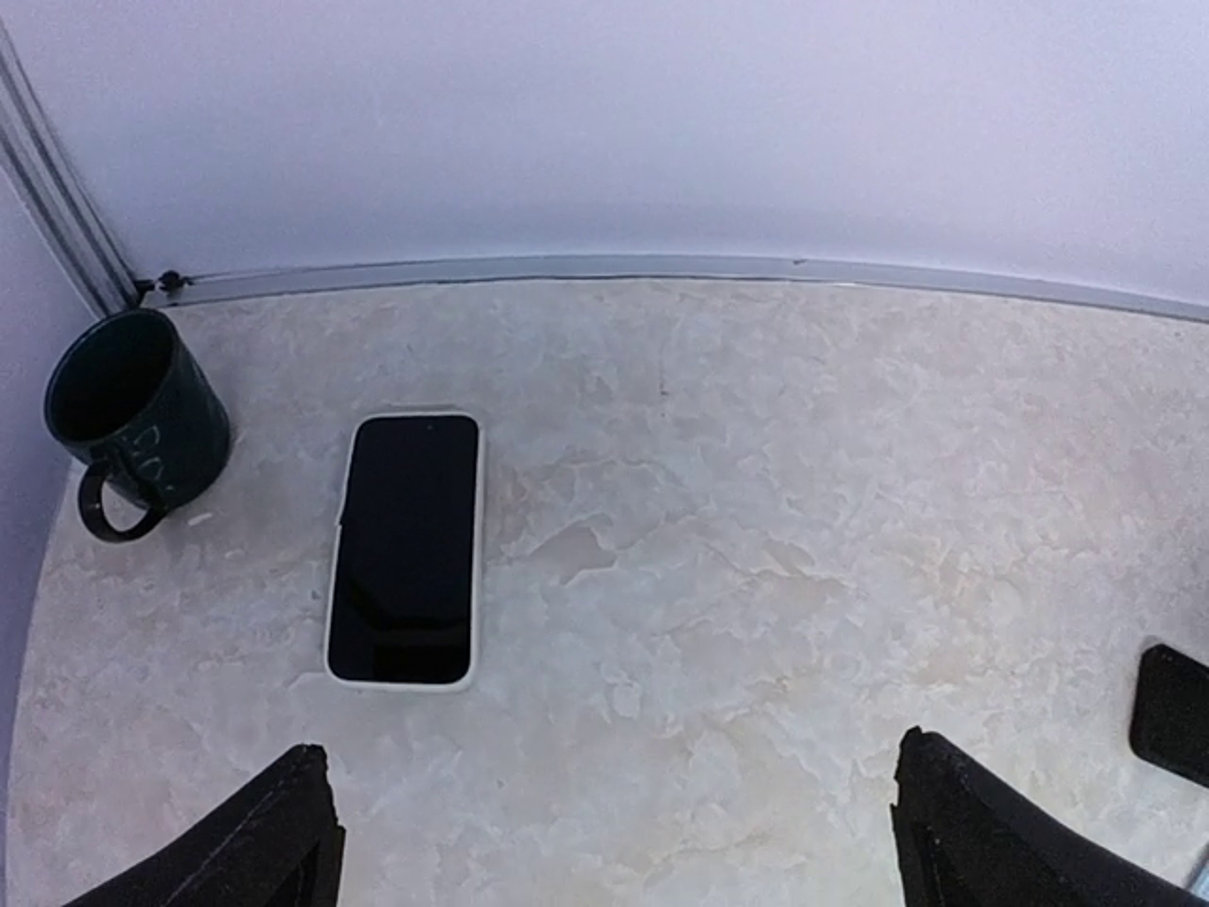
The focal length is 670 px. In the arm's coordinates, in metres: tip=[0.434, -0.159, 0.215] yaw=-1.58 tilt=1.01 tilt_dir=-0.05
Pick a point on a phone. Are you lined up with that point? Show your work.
Phone: at (408, 539)
Going straight down, the gripper lands at: (587, 811)
Gap right in the image ≈ -0.089 m
Gap up in the image ≈ 0.129 m
Image right, in the arm's axes = (cos(yaw), sin(yaw)) = (cos(-1.58), sin(-1.58)) = (-0.009, -1.000)
Image up, in the arm's axes = (-sin(yaw), cos(yaw)) = (1.000, -0.009)
Move = gap right × image right + gap up × image up = -0.089 × (-0.009, -1.000) + 0.129 × (1.000, -0.009) = (0.130, 0.088) m
Target = tip + move = (0.434, -0.159) + (0.130, 0.088) = (0.564, -0.071) m
Length of the move = √(0.130² + 0.088²) = 0.157 m
Lined up (within 0.02 m)? 0.157 ≥ 0.02, so no
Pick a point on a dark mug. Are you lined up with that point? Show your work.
Dark mug: at (136, 429)
Going straight down, the gripper lands at: (587, 811)
Gap right in the image ≈ -0.220 m
Gap up in the image ≈ 0.147 m
Image right, in the arm's axes = (cos(yaw), sin(yaw)) = (cos(-1.58), sin(-1.58)) = (-0.009, -1.000)
Image up, in the arm's axes = (-sin(yaw), cos(yaw)) = (1.000, -0.009)
Move = gap right × image right + gap up × image up = -0.220 × (-0.009, -1.000) + 0.147 × (1.000, -0.009) = (0.149, 0.219) m
Target = tip + move = (0.434, -0.159) + (0.149, 0.219) = (0.583, 0.060) m
Length of the move = √(0.149² + 0.219²) = 0.265 m
Lined up (within 0.02 m)? 0.265 ≥ 0.02, so no
